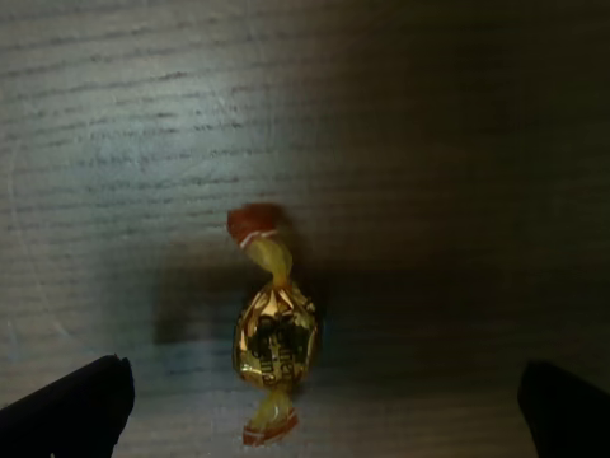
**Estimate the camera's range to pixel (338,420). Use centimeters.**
Roughly 12.2 centimeters.

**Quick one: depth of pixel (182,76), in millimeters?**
Roughly 97 millimeters.

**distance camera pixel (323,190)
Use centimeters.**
Roughly 10.4 centimeters.

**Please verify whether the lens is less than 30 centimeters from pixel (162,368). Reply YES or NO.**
YES.

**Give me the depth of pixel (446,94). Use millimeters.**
Roughly 98 millimeters.

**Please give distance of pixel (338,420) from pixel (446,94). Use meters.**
Roughly 0.095 meters.

